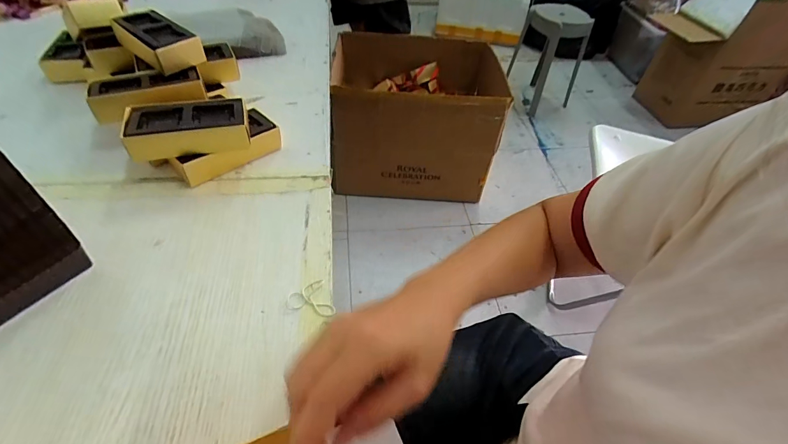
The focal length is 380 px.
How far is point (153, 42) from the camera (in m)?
0.45
